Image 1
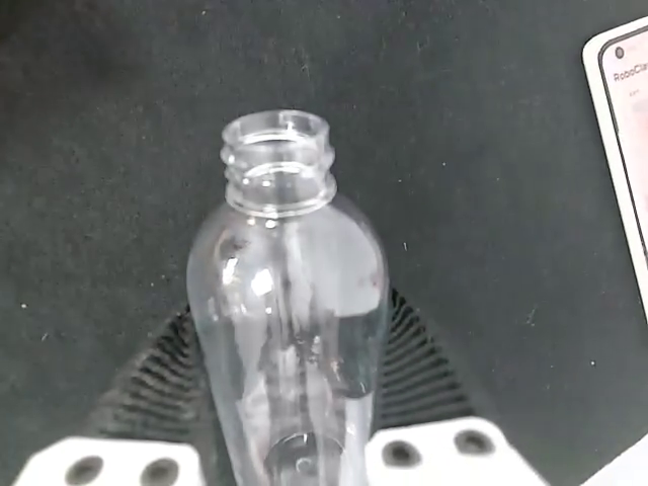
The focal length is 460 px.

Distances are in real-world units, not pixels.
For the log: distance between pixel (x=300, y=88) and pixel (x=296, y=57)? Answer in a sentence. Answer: In the real scene, pixel (x=300, y=88) and pixel (x=296, y=57) are separated by 1.1 cm, point to point.
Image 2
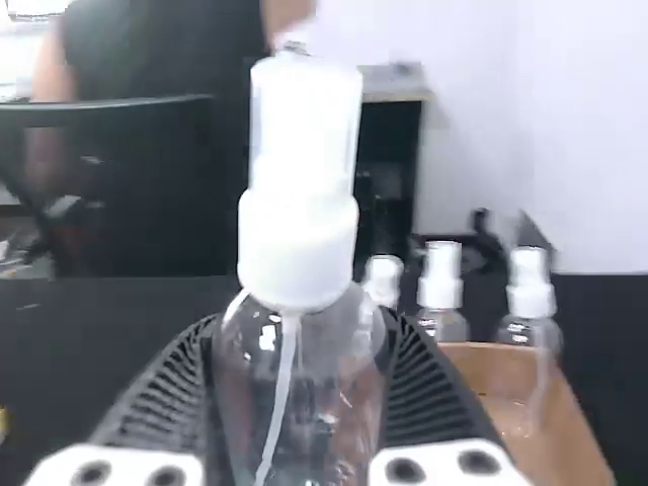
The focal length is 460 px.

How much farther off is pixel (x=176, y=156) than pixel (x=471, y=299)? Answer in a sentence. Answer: The depth offset of pixel (x=176, y=156) relative to pixel (x=471, y=299) is 27.4 cm.
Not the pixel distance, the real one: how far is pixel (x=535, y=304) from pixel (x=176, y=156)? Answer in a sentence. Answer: As the crow flies, pixel (x=535, y=304) to pixel (x=176, y=156) is 59.8 cm.
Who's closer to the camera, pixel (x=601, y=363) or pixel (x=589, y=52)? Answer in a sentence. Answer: Depth-wise, of pixel (x=601, y=363) and pixel (x=589, y=52), the nearer is pixel (x=601, y=363).
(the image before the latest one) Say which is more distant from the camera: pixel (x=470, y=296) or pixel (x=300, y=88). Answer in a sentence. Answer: When pixel (x=470, y=296) and pixel (x=300, y=88) are compared by camera distance, the farther is pixel (x=470, y=296).
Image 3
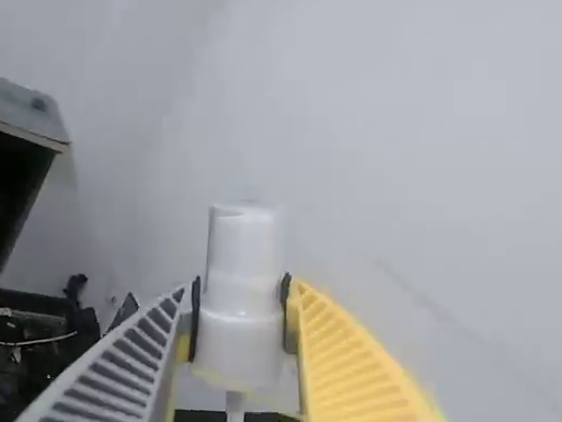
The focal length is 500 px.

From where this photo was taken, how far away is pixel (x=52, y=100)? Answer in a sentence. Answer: Pixel (x=52, y=100) has a depth from the camera of 199.7 cm.
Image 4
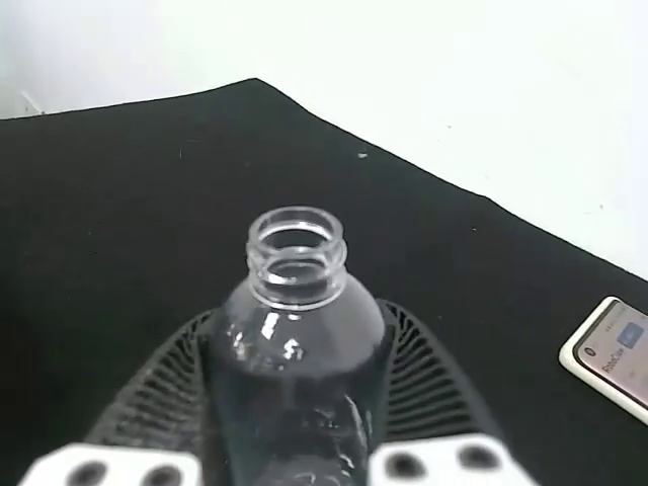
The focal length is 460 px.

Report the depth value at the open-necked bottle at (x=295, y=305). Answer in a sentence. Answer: In camera coordinates, the open-necked bottle at (x=295, y=305) has a depth of 10.2 cm.
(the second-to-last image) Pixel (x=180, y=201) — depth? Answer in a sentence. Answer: From the look of it, pixel (x=180, y=201) is 156.8 cm from the camera.
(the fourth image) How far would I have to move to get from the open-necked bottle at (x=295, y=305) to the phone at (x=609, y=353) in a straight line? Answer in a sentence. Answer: The 3D distance between the open-necked bottle at (x=295, y=305) and the phone at (x=609, y=353) comes to 20.4 cm.
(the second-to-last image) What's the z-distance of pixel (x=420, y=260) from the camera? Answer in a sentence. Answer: Along the camera's viewing axis, pixel (x=420, y=260) is 88.0 cm out.
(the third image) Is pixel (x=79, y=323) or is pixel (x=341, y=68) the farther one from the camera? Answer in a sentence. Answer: Depth comparison of pixel (x=79, y=323) and pixel (x=341, y=68): the farther is pixel (x=79, y=323).
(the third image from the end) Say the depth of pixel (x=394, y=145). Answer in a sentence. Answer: Relative to the camera, pixel (x=394, y=145) sits at a depth of 201.4 cm.
